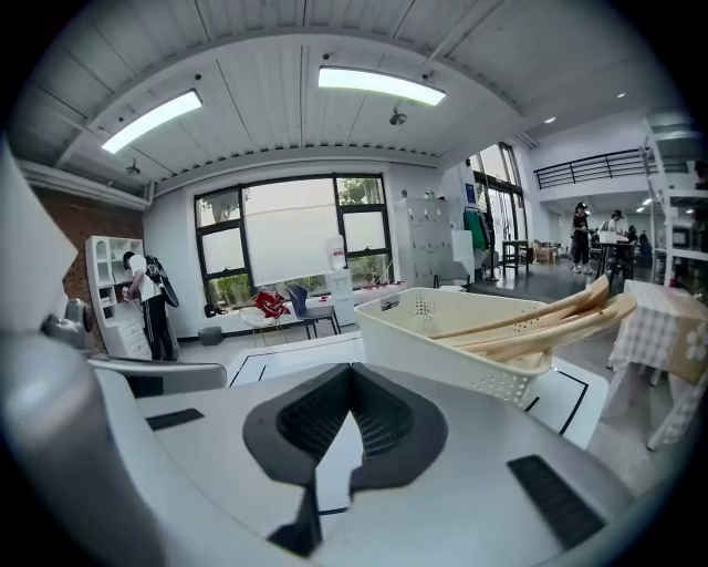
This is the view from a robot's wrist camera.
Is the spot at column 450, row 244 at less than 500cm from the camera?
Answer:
Yep.
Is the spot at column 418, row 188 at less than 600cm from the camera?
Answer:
Yep.
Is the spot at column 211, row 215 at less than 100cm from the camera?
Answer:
Nope.
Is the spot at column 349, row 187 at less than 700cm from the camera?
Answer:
Yep.
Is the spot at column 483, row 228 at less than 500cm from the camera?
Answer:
Yep.
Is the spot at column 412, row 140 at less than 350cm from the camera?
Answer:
Yep.
